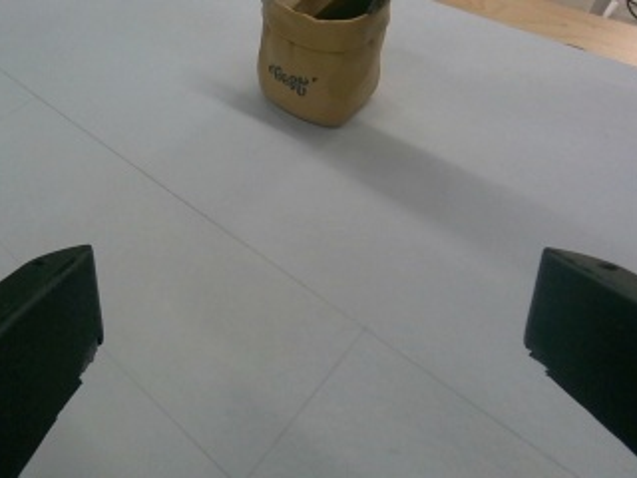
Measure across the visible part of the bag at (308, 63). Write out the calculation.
Real span ≈ 8.0 cm
Endpoints: (257, 63), (379, 63)
Apparent span = 379 − 257 = 122 px
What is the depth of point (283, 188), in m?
0.271
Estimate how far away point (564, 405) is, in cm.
19.2
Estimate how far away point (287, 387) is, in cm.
20.3
